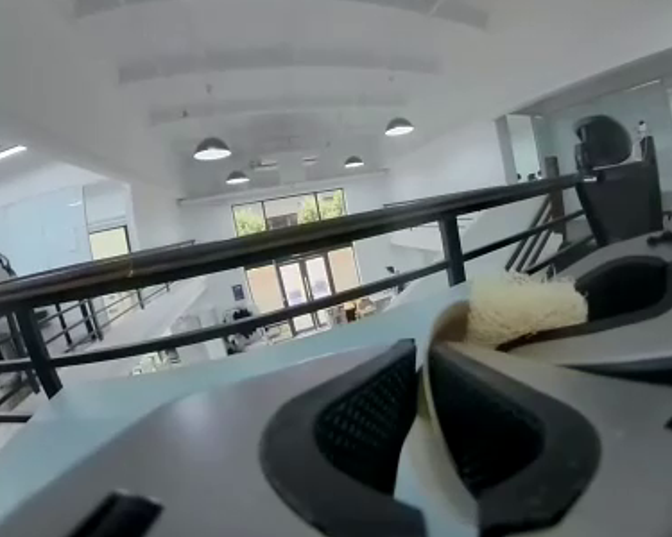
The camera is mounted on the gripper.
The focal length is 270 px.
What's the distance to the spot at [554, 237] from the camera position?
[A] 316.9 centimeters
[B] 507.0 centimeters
[A]
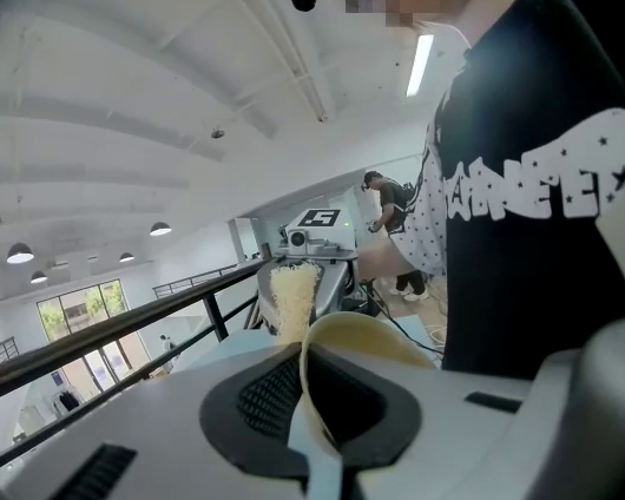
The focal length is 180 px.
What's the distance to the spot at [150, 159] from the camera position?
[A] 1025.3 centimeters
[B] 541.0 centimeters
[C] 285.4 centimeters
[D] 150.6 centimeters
[C]
